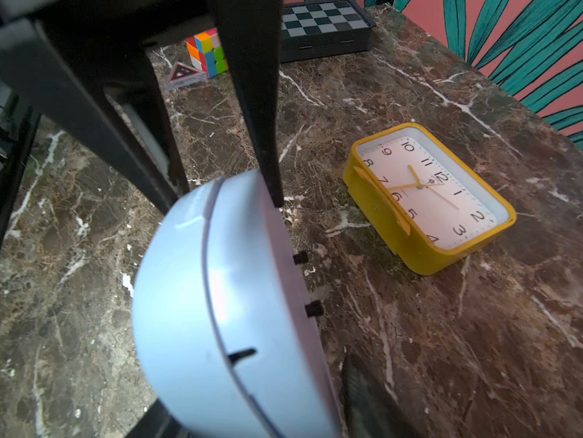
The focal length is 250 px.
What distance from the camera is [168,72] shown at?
1.398ft

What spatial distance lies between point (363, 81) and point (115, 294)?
0.451m

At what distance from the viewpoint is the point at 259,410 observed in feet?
0.191

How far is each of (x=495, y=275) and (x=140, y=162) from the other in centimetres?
31.2

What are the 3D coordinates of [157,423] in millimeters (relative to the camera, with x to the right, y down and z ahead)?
(-34, 48, 58)

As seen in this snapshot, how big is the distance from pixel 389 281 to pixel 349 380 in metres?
0.183

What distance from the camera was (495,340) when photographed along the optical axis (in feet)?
0.732

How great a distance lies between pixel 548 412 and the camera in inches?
7.81

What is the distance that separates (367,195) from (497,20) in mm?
417

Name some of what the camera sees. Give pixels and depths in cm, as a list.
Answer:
- yellow clock (428, 198): 26.4 cm
- coloured cube (208, 52): 39.4 cm

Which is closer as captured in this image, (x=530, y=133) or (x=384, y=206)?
(x=384, y=206)

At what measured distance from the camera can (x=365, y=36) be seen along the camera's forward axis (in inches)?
17.90

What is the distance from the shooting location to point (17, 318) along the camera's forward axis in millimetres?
207

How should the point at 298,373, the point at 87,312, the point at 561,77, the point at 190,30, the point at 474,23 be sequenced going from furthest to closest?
the point at 474,23, the point at 561,77, the point at 87,312, the point at 190,30, the point at 298,373

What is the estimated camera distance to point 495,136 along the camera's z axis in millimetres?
362

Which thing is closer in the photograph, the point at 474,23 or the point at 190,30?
the point at 190,30

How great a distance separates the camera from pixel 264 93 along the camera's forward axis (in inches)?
3.12

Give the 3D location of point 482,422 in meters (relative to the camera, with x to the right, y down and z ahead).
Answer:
(0.142, 0.142, 0.192)
